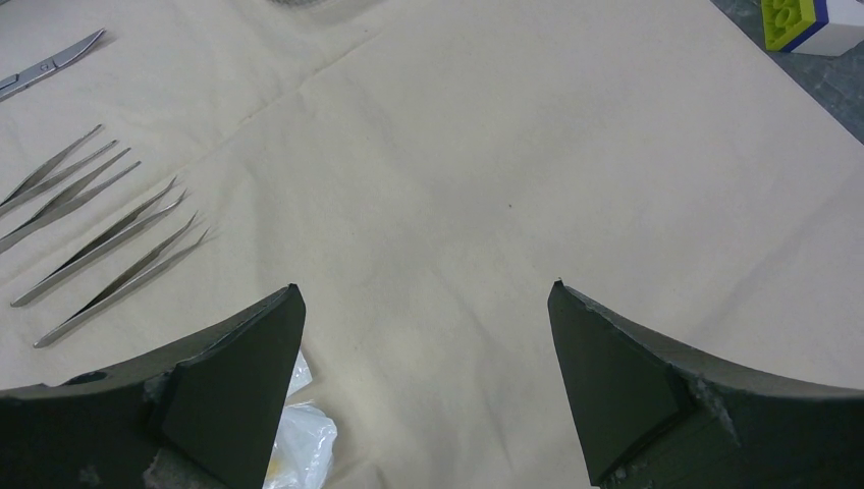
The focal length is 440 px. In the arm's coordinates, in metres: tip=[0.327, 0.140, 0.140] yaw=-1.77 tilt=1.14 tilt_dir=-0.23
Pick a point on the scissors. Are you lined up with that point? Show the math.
Scissors: at (43, 71)
Going straight down, the gripper lands at: (412, 324)
Error right in the picture ≈ -0.255 m
Error up in the picture ≈ 0.171 m
Picture right, in the arm's axes = (cos(yaw), sin(yaw)) = (cos(-1.77), sin(-1.77)) = (-0.198, -0.980)
Picture up, in the arm's axes = (-sin(yaw), cos(yaw)) = (0.980, -0.198)
Move = error right × picture right + error up × picture up = -0.255 × (-0.198, -0.980) + 0.171 × (0.980, -0.198) = (0.218, 0.216) m
Target = tip + move = (0.327, 0.140) + (0.218, 0.216) = (0.545, 0.356) m
Length of the move = √(0.218² + 0.216²) = 0.307 m
Lined up (within 0.02 m)? 0.307 ≥ 0.02, so no
